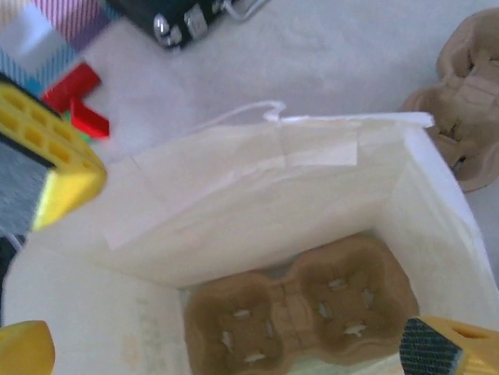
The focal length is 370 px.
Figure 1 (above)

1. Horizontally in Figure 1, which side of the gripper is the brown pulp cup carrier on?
Right.
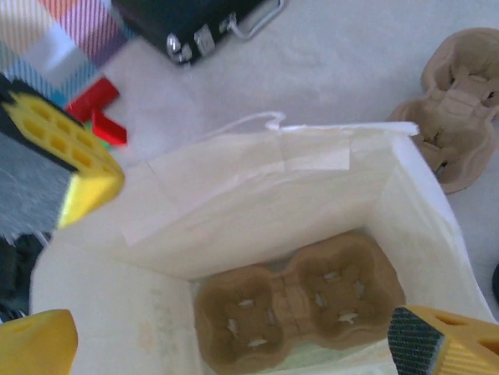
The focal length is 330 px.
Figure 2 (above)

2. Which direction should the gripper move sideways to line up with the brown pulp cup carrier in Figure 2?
Right.
